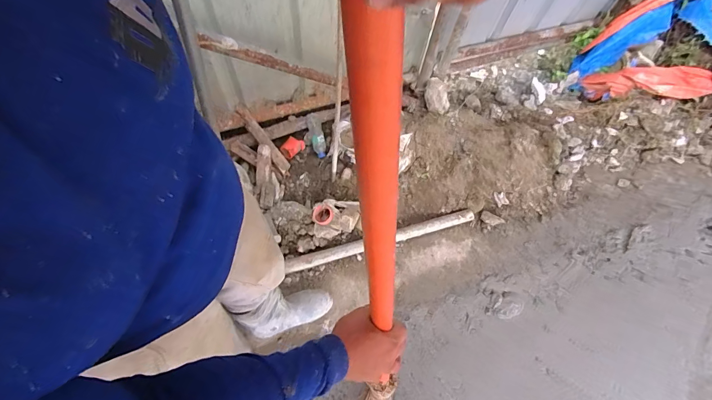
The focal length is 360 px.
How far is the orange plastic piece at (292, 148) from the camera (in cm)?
155.9
